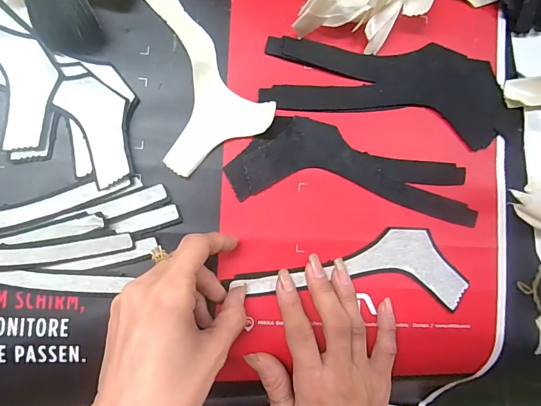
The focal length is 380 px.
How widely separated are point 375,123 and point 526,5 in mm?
156

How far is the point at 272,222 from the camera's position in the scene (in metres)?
0.292

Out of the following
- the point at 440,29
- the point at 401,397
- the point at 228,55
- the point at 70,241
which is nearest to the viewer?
the point at 70,241

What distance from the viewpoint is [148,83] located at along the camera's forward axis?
0.277m

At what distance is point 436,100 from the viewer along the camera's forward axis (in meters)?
0.315

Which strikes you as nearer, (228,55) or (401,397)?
(228,55)

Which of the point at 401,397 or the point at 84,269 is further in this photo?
the point at 401,397

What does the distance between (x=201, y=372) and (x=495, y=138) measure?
11.37 inches

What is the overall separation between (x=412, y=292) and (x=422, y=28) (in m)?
0.210

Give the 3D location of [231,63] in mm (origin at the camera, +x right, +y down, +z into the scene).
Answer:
(-29, -105, 287)

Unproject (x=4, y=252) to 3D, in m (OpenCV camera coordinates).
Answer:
(-0.179, 0.033, 0.249)

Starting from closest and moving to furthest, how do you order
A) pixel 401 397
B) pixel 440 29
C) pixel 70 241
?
pixel 70 241 → pixel 440 29 → pixel 401 397

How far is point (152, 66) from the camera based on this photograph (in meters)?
0.279

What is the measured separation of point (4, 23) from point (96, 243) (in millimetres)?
165

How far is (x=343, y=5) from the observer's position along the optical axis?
27.6 centimetres

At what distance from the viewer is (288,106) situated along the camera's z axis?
295mm

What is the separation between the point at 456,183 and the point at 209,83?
0.208 metres

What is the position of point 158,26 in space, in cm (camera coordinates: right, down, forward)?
(-8.3, -13.1, 27.8)

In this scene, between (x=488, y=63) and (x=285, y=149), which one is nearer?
(x=285, y=149)

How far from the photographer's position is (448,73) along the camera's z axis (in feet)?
1.042

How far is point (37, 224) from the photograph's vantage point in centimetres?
25.4

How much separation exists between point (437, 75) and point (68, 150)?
0.289 metres

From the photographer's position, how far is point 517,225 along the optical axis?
318mm
